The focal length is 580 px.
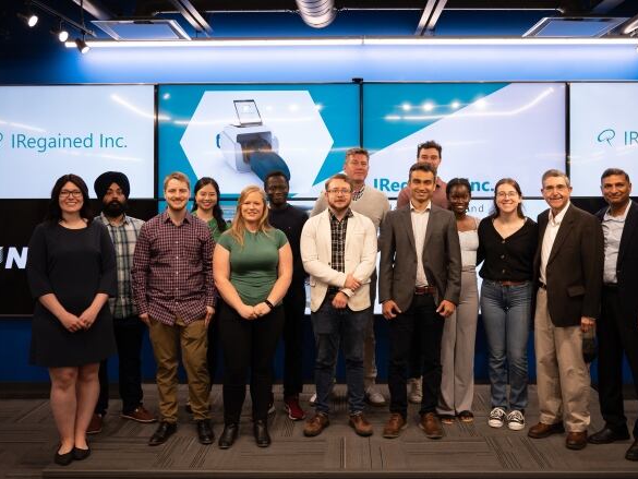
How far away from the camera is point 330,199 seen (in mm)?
3703

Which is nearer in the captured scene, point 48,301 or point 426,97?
point 48,301

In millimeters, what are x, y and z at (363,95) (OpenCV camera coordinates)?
(386, -1236, 4982)

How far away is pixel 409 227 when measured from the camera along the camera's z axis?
12.2 ft

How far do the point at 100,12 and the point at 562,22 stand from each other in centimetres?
358

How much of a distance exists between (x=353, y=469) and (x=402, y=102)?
9.98 feet

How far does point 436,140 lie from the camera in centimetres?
494

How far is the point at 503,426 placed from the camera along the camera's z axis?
12.9 ft

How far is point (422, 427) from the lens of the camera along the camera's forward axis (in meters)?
3.81

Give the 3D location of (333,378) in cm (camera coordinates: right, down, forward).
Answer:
(10, 92, 387)

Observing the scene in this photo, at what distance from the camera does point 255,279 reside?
362 cm

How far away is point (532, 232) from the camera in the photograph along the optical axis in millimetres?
3744

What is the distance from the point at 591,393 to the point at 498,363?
56.1 inches

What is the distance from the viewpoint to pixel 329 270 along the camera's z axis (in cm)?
365

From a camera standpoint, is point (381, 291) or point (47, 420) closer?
point (381, 291)

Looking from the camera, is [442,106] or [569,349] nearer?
[569,349]

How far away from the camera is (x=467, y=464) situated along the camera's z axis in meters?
3.34

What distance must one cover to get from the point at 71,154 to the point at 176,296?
217cm

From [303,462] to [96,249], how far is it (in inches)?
68.5

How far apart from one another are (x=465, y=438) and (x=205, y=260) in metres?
2.04

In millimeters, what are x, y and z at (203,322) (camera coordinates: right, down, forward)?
(-726, 523, 3722)
